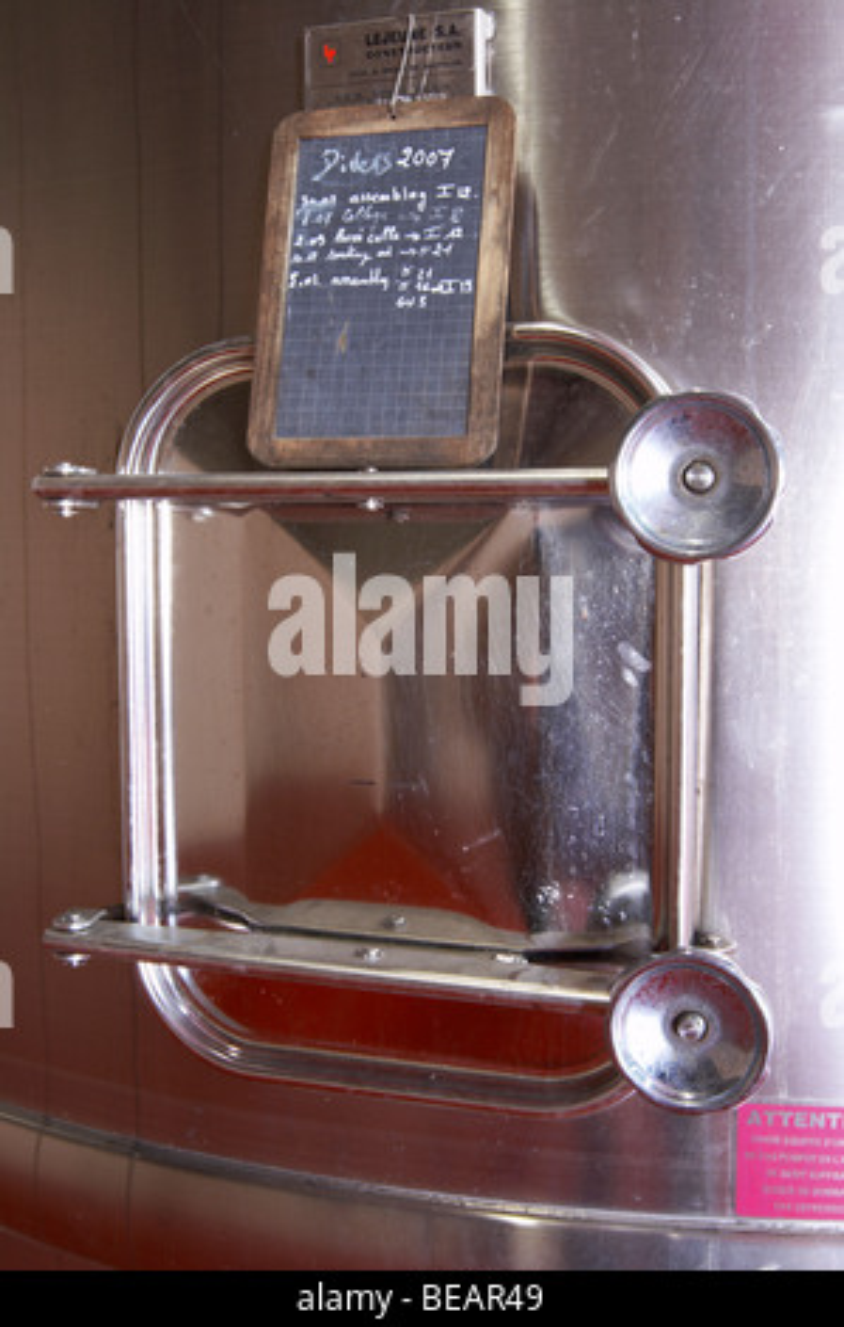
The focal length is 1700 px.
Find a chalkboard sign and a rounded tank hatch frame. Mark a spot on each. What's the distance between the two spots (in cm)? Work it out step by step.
Chalkboard sign: pixel (385, 286), depth ≈ 117.1 cm
Rounded tank hatch frame: pixel (430, 935), depth ≈ 120.1 cm
Offset across the image ≈ 45.5 cm
Depth offset = 120.1 − 117.1 = 3.0 cm
Total distance = √(offset across the image² + depth offset²) = √(45.5² + 3.0²) = 45.6 cm
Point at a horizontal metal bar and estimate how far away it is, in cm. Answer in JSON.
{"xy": [320, 489], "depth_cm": 113.7}
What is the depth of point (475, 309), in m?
1.150
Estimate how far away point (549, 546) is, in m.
1.164
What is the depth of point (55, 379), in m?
1.263
